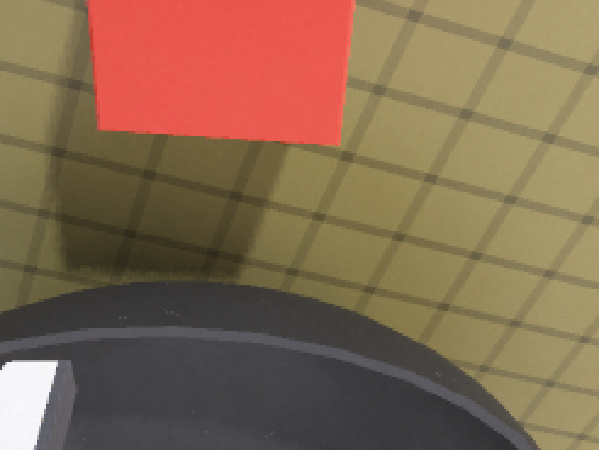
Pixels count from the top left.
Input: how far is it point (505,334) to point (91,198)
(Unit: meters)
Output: 0.111 meters.
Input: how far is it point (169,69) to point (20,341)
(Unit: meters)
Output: 0.070 meters.
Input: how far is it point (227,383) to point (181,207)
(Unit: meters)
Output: 0.061 meters.
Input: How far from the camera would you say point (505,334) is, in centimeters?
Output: 28.6 centimeters.
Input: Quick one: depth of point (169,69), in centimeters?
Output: 17.7 centimeters.
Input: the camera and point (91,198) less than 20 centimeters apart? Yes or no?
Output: No.
